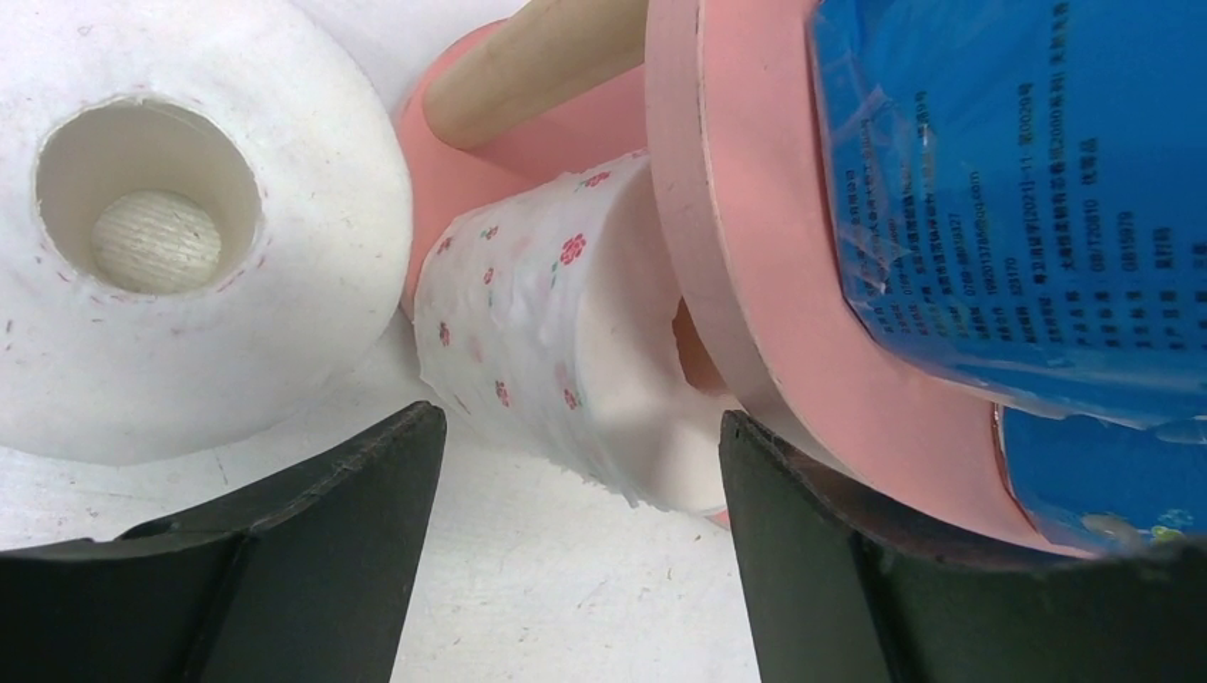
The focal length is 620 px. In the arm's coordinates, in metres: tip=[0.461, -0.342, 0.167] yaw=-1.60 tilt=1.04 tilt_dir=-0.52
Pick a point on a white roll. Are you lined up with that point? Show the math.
White roll: at (178, 84)
Going straight down, the gripper lands at: (578, 419)
Error right in the picture ≈ -0.079 m
Error up in the picture ≈ 0.072 m
Picture right, in the arm's axes = (cos(yaw), sin(yaw)) = (cos(-1.60), sin(-1.60)) = (-0.029, -1.000)
Picture up, in the arm's axes = (-sin(yaw), cos(yaw)) = (1.000, -0.029)
Move = error right × picture right + error up × picture up = -0.079 × (-0.029, -1.000) + 0.072 × (1.000, -0.029) = (0.074, 0.077) m
New position = tip + move = (0.461, -0.342) + (0.074, 0.077) = (0.535, -0.265) m
Length of the move = √(0.074² + 0.077²) = 0.107 m
Lined up (within 0.02 m)? 0.107 ≥ 0.02, so no
